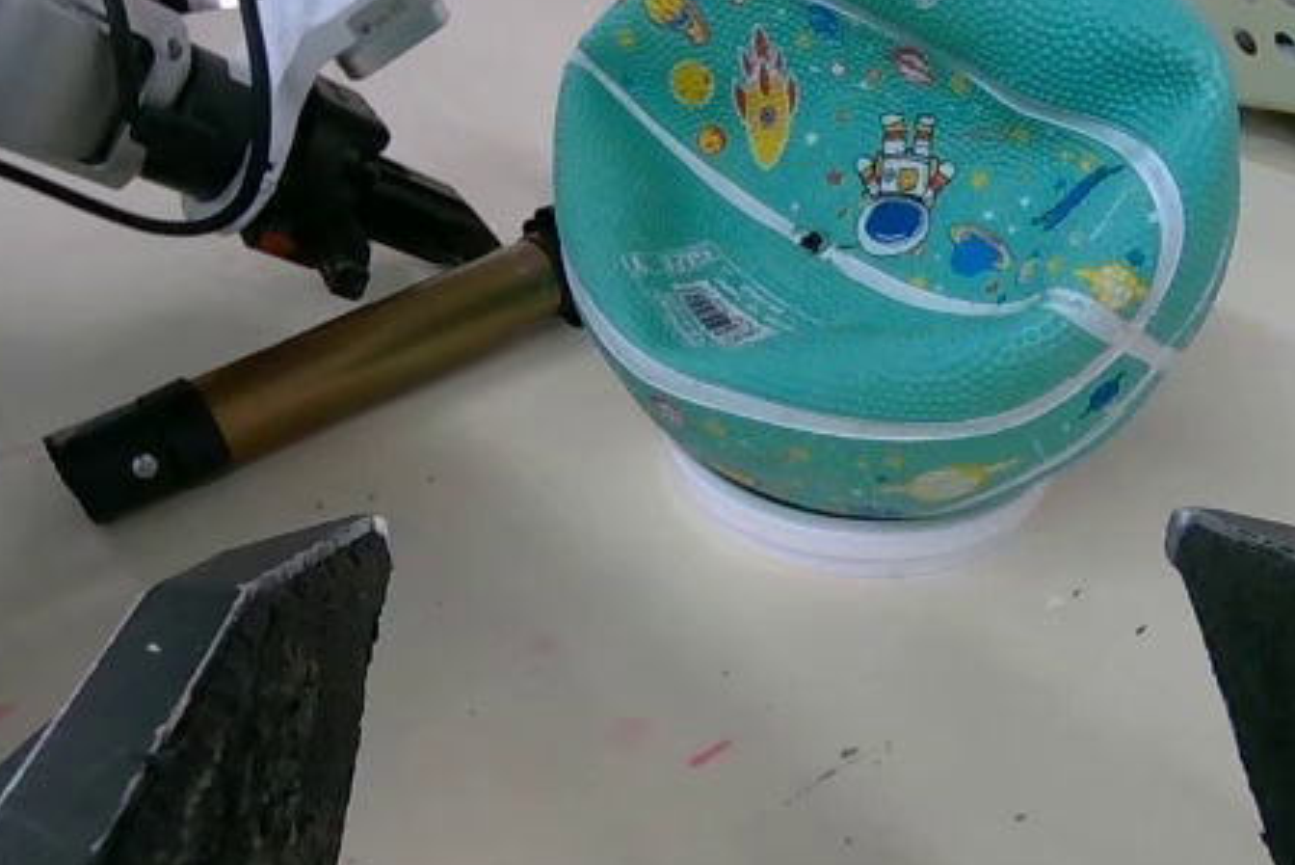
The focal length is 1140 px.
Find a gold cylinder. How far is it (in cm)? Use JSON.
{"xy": [362, 357], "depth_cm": 36.9}
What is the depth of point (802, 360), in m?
0.253
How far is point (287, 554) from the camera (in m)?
0.085
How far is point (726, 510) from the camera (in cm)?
31.1
